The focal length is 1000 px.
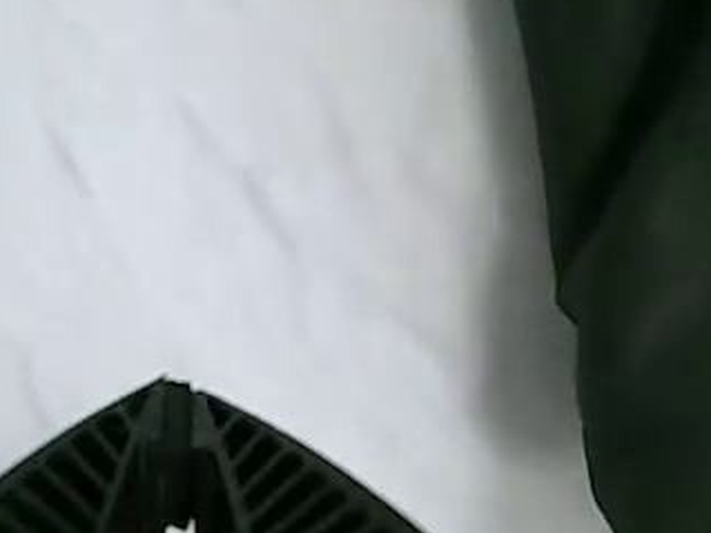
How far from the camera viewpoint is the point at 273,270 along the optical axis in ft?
0.635

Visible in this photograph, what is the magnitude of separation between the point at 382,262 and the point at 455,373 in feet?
0.091

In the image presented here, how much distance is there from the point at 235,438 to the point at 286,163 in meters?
0.077

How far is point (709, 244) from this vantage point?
7.11 inches

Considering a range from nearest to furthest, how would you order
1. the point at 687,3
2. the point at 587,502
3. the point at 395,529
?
1. the point at 395,529
2. the point at 687,3
3. the point at 587,502

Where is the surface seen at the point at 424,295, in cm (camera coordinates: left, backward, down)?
(-1.3, -19.8, 0.6)

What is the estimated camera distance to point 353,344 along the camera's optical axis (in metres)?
0.199

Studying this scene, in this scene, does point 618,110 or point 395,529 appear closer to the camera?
point 395,529

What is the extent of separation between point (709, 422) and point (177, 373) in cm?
9.8

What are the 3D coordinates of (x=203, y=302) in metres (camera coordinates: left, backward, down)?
(0.029, -0.194, 0.007)

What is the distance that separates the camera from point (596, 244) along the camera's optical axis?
184 millimetres

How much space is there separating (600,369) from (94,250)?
96 mm

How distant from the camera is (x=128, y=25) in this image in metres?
0.178

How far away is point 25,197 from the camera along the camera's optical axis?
18.5cm

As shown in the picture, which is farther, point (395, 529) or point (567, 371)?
point (567, 371)

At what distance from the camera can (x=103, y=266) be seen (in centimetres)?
19.1

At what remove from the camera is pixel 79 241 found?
7.43 inches

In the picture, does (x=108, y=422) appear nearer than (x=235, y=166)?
Yes

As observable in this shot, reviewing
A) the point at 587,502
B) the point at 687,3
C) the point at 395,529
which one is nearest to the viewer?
the point at 395,529

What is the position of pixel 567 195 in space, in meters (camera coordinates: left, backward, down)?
(-0.038, -0.187, -0.013)

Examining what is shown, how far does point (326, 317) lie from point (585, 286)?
0.048 m

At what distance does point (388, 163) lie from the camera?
0.189m

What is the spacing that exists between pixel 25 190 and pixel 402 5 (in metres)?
0.077
